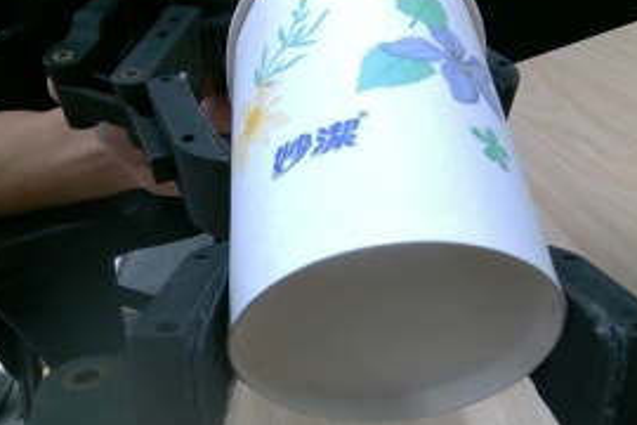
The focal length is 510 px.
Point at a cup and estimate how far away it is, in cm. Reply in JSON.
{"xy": [399, 310], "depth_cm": 6.7}
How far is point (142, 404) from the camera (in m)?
0.062
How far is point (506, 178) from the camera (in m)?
0.068
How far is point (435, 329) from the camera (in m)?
0.071
